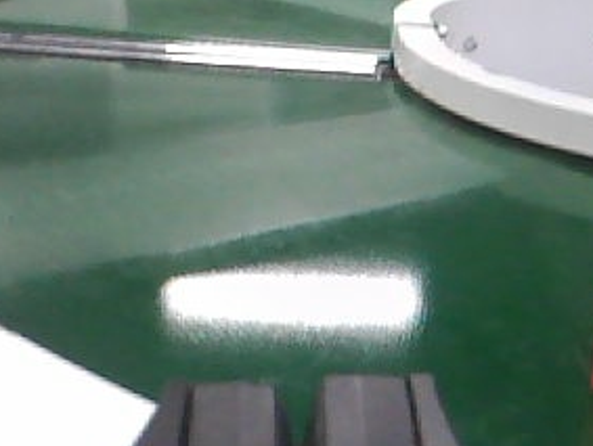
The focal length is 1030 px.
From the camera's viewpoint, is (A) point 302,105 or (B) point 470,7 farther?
(B) point 470,7

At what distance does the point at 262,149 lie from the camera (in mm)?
774

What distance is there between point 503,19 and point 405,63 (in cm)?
36.2

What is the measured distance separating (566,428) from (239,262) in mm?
212

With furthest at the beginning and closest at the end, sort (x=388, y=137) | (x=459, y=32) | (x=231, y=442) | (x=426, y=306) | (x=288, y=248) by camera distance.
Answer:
(x=459, y=32), (x=388, y=137), (x=288, y=248), (x=426, y=306), (x=231, y=442)

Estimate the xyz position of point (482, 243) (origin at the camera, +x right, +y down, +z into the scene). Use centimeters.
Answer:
(11.4, 1.3, 63.2)

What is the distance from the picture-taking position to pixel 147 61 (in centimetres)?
99.5

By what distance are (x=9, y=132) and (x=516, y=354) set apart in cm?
44.3

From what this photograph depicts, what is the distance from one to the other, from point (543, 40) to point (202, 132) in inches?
25.65

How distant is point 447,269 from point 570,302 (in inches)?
2.79

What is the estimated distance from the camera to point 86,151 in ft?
2.452

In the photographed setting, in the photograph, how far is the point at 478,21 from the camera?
124.2 centimetres

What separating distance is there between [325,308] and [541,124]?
1.102 ft

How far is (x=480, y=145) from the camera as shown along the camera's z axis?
81.1 cm

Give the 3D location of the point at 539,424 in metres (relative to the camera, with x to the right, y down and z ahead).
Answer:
(0.105, 0.087, 0.453)

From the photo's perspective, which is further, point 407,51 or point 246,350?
point 407,51

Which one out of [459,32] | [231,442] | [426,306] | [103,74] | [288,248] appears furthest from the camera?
[459,32]

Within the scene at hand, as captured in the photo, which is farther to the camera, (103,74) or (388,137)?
(103,74)

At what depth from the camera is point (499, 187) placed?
726 mm

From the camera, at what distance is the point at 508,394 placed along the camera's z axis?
472mm

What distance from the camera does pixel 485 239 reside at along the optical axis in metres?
0.636

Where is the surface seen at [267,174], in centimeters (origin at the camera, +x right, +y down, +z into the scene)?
(-2.1, -3.4, 72.5)

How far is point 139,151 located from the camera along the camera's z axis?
0.753 metres
